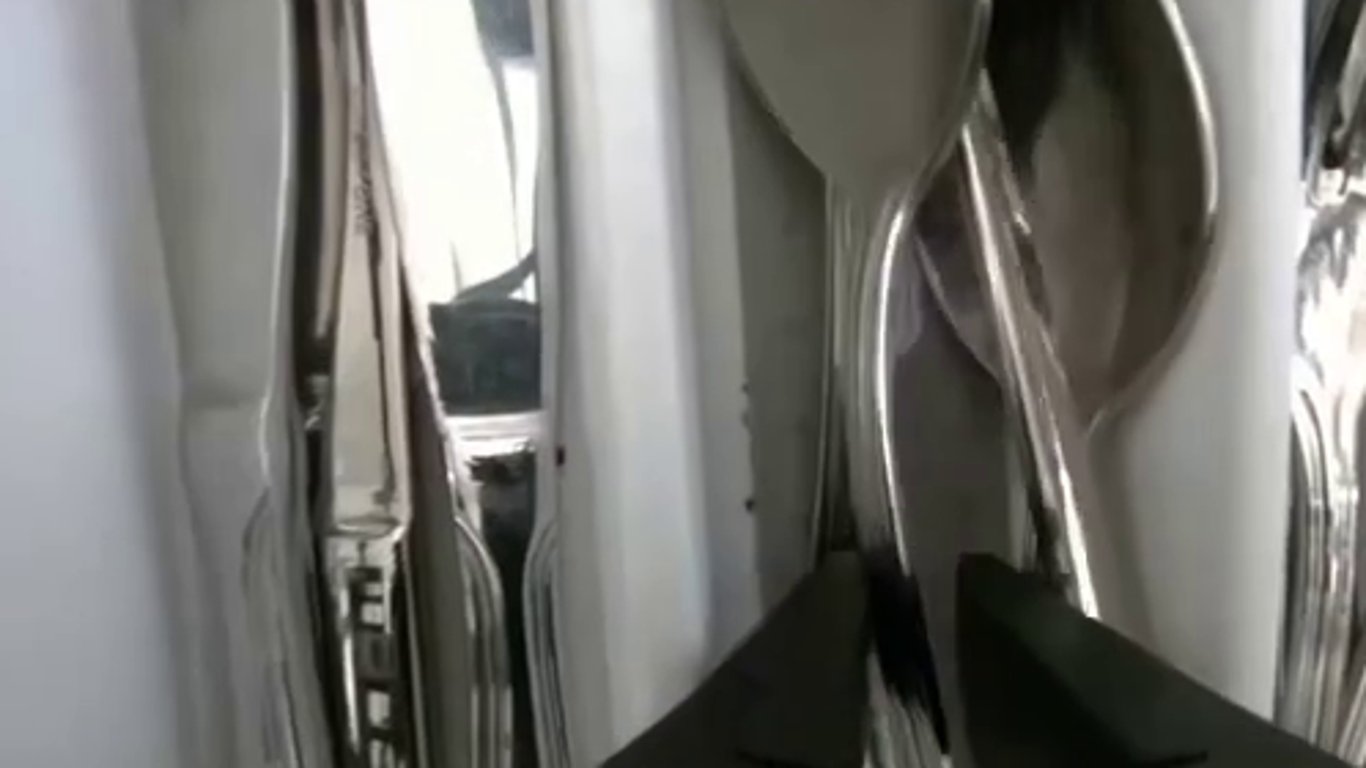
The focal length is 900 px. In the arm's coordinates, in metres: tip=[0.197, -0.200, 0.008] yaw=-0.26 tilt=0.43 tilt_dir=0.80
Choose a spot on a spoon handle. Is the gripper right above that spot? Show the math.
Spoon handle: at (879, 549)
Where the gripper would land: (905, 599)
Gap right in the picture ≈ -0.006 m
Gap up in the picture ≈ 0.008 m
Picture right, in the arm's axes = (cos(yaw), sin(yaw)) = (cos(-0.26), sin(-0.26)) = (0.966, -0.257)
Picture up, in the arm's axes = (-sin(yaw), cos(yaw)) = (0.257, 0.966)
Move = gap right · picture right + gap up · picture up = -0.006 · (0.966, -0.257) + 0.008 · (0.257, 0.966) = (-0.004, 0.009) m
Target = tip + move = (0.197, -0.200) + (-0.004, 0.009) = (0.193, -0.191) m
Distance to move = √((-0.004)² + 0.009²) = 0.010 m
Lined up (within 0.02 m)? 0.010 < 0.02, so yes
